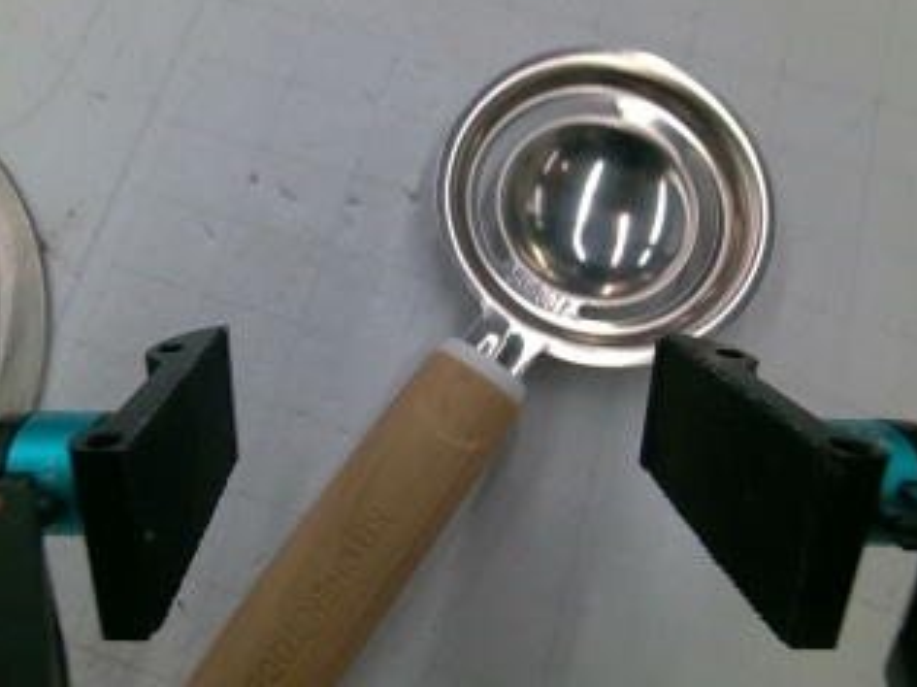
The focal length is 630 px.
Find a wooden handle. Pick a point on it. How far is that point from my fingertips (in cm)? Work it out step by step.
Where the fingertips would meet: at (432, 379), depth ≈ 11.4 cm
Wooden handle: at (312, 609), depth ≈ 11.5 cm
Ahead = object depth − fingertip depth = 11.5 − 11.4 = 0.1 cm
Right of the fingertips ≈ -2.2 cm
Down from the fingertips ≈ 4.2 cm
Distance = √(ahead² + right² + down²) = √(0.1² + (-2.2)² + 4.2²) = 4.7 cm
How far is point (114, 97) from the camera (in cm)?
16.3
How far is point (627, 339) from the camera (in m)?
0.139
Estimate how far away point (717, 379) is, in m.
0.083
